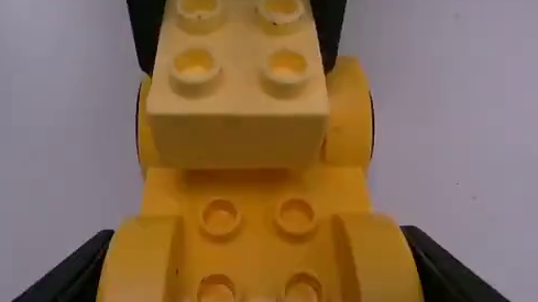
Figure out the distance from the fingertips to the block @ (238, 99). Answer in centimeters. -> 3.6 centimeters
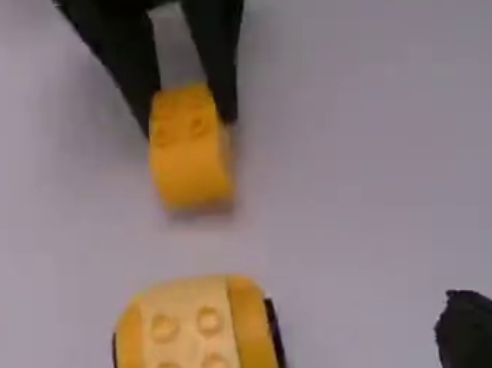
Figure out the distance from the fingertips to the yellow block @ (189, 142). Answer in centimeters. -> 15.7 centimeters
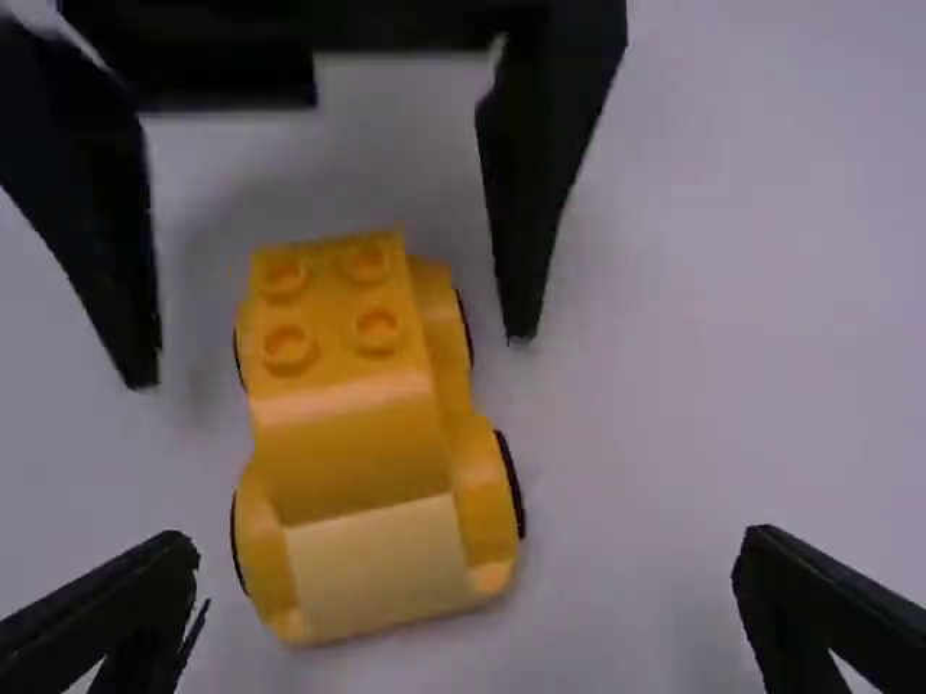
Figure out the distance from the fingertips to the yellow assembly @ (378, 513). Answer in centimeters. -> 2.3 centimeters
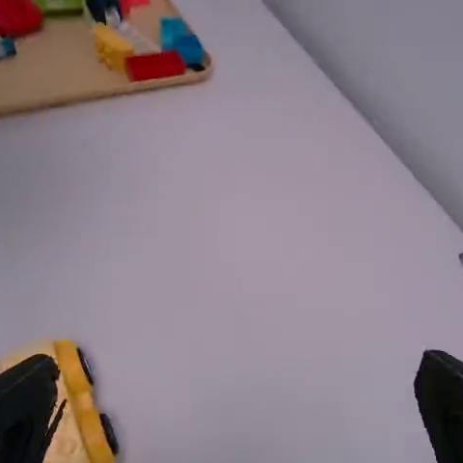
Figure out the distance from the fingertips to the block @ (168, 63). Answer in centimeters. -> 43.9 centimeters
